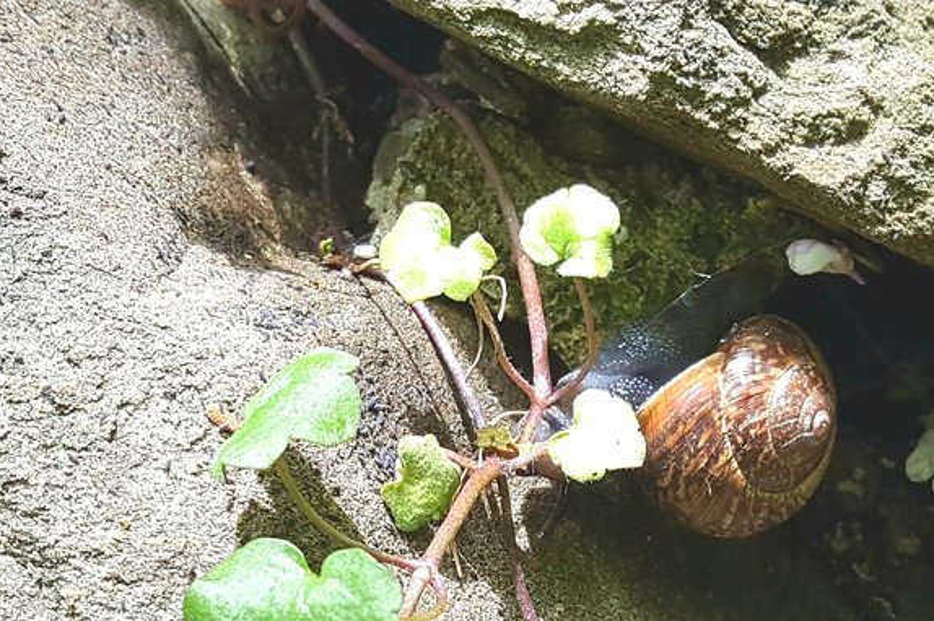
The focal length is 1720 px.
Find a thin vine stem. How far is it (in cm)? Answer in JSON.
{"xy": [331, 527], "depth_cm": 15.9}
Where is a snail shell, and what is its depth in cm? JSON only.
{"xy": [742, 431], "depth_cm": 17.9}
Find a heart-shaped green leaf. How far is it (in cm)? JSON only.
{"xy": [298, 618], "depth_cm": 14.4}
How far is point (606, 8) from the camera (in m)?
0.16
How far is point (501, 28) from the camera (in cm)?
16.5
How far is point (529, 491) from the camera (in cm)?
18.2
